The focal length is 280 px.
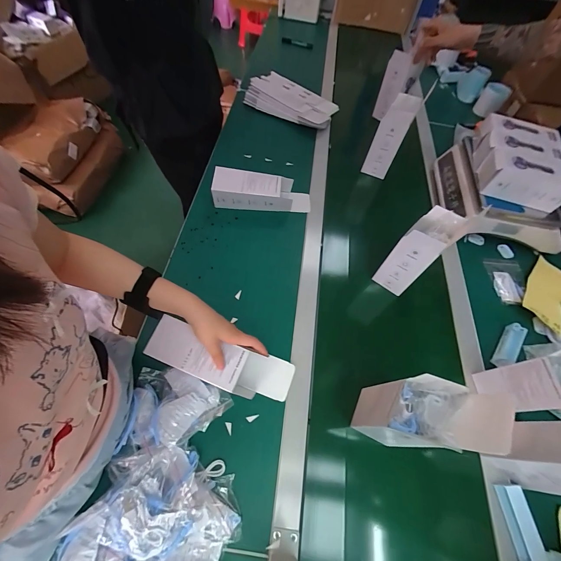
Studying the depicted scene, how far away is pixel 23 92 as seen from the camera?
1453 millimetres

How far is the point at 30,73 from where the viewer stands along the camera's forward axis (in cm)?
158.5

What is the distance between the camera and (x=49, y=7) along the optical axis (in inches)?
64.66

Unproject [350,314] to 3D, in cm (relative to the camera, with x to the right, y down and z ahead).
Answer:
(19.4, 9.4, 75.7)

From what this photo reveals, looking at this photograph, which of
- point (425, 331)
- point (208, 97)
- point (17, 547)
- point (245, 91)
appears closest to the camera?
point (17, 547)

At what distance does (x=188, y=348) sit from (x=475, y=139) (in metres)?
0.846

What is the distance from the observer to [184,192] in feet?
3.051

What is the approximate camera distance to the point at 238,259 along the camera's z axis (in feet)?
2.250

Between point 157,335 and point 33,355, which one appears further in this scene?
point 157,335

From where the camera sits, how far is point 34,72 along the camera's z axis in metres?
1.591

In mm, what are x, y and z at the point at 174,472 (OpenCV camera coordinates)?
(-156, 283, 405)

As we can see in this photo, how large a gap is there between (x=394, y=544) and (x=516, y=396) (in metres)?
0.582

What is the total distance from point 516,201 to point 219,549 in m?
0.861

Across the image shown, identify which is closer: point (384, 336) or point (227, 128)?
point (384, 336)

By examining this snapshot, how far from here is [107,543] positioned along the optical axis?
362mm

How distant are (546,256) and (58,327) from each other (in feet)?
3.226

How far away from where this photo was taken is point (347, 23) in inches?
49.68

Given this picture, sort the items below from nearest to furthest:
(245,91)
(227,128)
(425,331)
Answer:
1. (425,331)
2. (245,91)
3. (227,128)

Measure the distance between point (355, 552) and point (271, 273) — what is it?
807mm

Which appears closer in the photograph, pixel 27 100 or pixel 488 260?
pixel 488 260

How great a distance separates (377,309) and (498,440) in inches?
17.36

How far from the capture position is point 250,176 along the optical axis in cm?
66.0

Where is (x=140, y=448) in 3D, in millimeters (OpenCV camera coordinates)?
(-219, 261, 429)
